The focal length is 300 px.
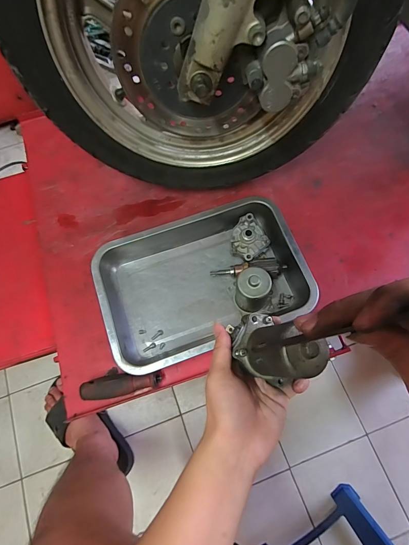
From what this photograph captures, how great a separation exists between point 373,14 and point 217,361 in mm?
391

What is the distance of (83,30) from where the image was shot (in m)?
0.37

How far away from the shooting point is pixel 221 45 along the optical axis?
292 millimetres

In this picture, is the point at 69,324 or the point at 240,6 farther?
the point at 69,324

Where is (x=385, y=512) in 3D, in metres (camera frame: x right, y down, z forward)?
(0.401, 0.532, 0.636)

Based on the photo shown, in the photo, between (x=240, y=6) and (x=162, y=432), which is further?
(x=162, y=432)

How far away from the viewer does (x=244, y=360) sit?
302 mm

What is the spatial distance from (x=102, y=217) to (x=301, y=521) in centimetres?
76.0

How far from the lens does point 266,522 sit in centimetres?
63.3

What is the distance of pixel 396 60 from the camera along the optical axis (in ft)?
2.11

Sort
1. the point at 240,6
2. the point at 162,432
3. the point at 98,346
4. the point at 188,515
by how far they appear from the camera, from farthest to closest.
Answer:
the point at 162,432
the point at 98,346
the point at 240,6
the point at 188,515

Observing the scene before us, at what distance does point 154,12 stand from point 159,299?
350mm

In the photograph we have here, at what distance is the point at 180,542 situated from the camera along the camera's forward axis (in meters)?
0.23

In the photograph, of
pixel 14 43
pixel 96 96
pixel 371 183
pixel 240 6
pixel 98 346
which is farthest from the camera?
pixel 371 183

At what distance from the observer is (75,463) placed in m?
0.53

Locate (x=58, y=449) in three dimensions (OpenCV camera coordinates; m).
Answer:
(-0.357, 0.436, 0.726)

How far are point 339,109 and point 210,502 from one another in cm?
47.6

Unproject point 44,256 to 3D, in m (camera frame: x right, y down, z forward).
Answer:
(-0.275, -0.027, 0.529)

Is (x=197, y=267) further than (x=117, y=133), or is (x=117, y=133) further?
(x=197, y=267)

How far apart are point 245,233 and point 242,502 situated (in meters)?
0.35

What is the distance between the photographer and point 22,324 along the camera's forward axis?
19.79 inches

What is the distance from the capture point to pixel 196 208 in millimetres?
556

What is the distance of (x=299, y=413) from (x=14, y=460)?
701 millimetres
